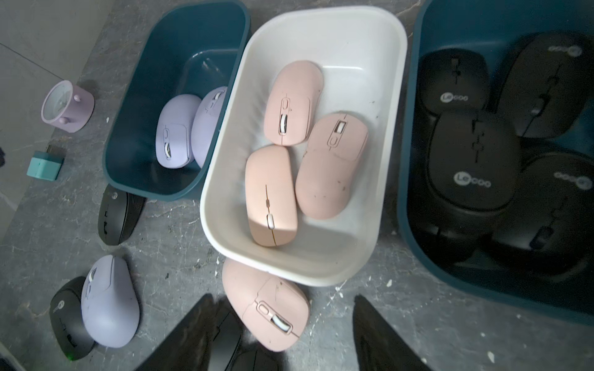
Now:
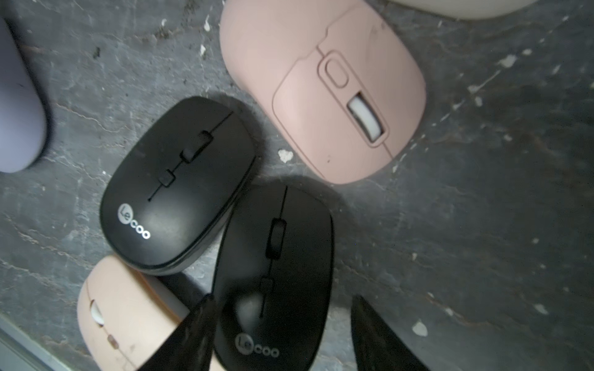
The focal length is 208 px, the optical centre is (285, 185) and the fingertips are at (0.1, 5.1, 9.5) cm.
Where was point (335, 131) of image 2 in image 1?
[268, 331]
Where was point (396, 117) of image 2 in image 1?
[294, 319]
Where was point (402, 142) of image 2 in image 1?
[302, 328]
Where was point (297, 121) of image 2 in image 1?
[252, 326]
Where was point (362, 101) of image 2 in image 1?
[276, 316]
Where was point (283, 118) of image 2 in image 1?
[247, 326]
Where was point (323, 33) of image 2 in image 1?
[256, 295]
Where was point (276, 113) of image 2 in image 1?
[245, 322]
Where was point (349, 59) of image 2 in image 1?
[268, 302]
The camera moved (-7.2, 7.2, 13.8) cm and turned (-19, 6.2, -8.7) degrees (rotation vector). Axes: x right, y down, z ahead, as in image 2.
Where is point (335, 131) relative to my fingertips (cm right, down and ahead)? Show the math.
Match in image 1: (268, 331)
Lens distortion: small, but non-square pixels can throw off triangulation
Depth ~ 8.2 cm
Right of the camera = (x - centre x) * depth / focal length = (335 - 285) * 8.2 / 208 = 2.0 cm
Down from the camera = (y - centre y) * depth / focal length = (131 - 185) * 8.2 / 208 = -2.1 cm
From the fingertips = (right, down, depth) - fingertips = (2.0, -2.1, 8.2) - (0.1, 5.1, 9.5) = (1.9, -7.2, -1.3) cm
Between the fingers? no
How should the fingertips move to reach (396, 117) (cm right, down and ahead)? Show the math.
Match in image 1: (294, 319)
Lens distortion: small
Corrected for the turn = (294, 319) rotated by (19, -6.2, 8.7) degrees = (259, 235)
Shift in x = 259 - 396 = -137 px
Pixels from centre = 259 - 285 = -26 px
Depth = (focal length * move right - pixels from centre * move ahead) / shift = (208 * (-7.2) - (-26) * 13.8) / (-137) = (-1497.6 - (-358.8)) / (-137) = -1138.8 / (-137) = 8.3 cm
Right of the camera = (x - centre x) * depth / focal length = (396 - 285) * 8.3 / 208 = 4.4 cm
Down from the camera = (y - centre y) * depth / focal length = (117 - 185) * 8.3 / 208 = -2.7 cm
From the fingertips = (right, down, depth) - fingertips = (4.4, -2.7, 8.3) - (0.1, 5.1, 9.5) = (4.3, -7.8, -1.2) cm
Between the fingers? no
